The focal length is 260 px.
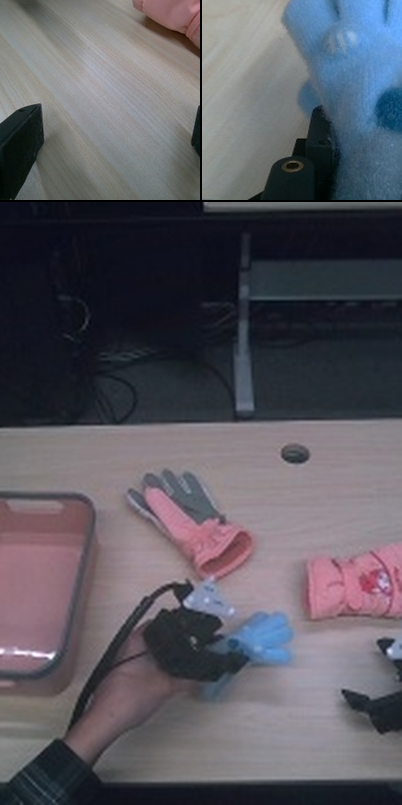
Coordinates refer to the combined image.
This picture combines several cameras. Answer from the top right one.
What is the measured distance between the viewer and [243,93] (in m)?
0.157

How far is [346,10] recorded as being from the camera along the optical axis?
93 mm

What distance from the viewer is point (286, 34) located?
0.174 m

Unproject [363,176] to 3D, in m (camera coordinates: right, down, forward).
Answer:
(0.018, 0.022, 0.074)

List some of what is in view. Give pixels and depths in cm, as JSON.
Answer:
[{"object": "fluffy blue glove", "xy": [373, 77], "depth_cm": 8.3}]

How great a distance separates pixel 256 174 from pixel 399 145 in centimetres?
8.4

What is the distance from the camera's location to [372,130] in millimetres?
79

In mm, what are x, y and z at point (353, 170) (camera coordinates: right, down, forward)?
(15, 21, 76)

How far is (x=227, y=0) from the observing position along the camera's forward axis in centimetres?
18.4

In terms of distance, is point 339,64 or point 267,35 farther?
point 267,35

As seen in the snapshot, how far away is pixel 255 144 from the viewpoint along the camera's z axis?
0.145 m

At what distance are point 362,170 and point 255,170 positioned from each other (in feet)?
0.256

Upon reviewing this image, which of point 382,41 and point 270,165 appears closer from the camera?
point 382,41

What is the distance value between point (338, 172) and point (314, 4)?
6.1 cm

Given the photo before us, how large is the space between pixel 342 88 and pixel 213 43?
110mm

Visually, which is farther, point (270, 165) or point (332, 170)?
point (270, 165)

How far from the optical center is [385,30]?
3.56 inches

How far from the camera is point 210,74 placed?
0.529 feet
